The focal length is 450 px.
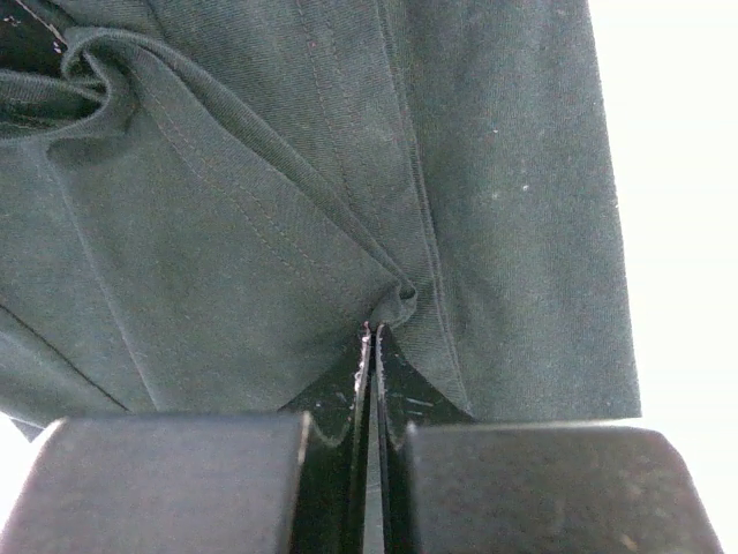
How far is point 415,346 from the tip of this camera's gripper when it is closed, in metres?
0.017

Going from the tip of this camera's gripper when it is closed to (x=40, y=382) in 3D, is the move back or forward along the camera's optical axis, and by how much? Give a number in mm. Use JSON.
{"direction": "forward", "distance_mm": 29}

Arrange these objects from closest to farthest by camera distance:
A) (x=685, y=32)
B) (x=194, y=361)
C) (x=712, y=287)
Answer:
(x=685, y=32) < (x=712, y=287) < (x=194, y=361)

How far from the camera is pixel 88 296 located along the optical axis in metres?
0.168

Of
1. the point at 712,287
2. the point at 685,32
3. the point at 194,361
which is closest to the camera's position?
the point at 685,32

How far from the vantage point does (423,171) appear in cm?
13.6

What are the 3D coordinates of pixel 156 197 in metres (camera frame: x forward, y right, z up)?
(0.147, -0.072, 0.026)

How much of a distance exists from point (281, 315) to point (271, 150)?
5.4cm

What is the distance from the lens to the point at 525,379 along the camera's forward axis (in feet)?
0.494

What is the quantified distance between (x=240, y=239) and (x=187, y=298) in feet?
0.101

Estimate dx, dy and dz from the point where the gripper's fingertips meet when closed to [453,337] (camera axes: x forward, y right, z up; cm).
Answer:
(0.6, 2.9, -0.2)

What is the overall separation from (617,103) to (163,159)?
5.43 inches

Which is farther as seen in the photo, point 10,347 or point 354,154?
point 10,347

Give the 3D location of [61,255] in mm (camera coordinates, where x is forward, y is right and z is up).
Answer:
(164, -115, 9)

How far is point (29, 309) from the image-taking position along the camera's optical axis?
0.559 ft

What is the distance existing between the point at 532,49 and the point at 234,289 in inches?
4.54

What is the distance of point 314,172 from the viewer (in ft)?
0.450

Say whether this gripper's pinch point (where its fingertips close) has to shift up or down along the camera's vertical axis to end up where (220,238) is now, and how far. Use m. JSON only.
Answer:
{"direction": "up", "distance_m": 0.032}

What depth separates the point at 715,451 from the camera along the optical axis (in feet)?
0.520

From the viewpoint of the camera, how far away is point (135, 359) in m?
0.169

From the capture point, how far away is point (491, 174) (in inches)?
5.01

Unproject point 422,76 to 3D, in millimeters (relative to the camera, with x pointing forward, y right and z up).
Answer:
(127, 13, 57)

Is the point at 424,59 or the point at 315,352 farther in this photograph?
the point at 315,352

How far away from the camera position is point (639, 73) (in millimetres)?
124

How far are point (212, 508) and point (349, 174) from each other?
117 millimetres

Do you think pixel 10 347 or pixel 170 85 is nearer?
pixel 170 85
